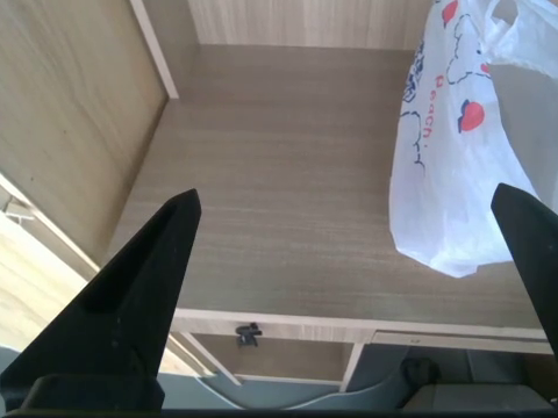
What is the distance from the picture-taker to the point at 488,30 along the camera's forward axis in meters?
0.441

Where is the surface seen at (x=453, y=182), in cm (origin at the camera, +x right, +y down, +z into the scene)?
(15.3, -2.3, 33.1)

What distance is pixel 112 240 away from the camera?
463mm

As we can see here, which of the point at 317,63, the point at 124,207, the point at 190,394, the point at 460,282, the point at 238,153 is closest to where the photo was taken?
the point at 460,282

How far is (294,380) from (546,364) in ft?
2.009

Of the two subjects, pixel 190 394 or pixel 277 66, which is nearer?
pixel 277 66

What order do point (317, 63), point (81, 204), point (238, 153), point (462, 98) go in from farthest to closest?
1. point (317, 63)
2. point (238, 153)
3. point (81, 204)
4. point (462, 98)

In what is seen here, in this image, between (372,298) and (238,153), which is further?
(238,153)

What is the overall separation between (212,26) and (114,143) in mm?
282

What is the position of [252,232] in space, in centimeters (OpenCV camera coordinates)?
(-3.1, 2.9, 45.6)

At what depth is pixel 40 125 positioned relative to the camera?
1.245 feet

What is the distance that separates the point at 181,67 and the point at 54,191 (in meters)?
0.287

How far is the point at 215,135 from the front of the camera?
55.0cm

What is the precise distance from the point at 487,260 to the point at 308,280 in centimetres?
17.9

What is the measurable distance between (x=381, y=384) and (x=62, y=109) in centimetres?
93.4

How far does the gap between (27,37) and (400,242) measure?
0.386 m

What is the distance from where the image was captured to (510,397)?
0.936 meters

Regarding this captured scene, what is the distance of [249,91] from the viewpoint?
1.975 ft

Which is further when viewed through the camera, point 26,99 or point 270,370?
point 270,370

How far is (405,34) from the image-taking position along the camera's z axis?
616 mm

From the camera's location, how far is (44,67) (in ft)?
1.241

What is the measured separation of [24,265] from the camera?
462mm

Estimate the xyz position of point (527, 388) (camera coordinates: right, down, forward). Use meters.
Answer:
(0.641, 0.465, 0.946)
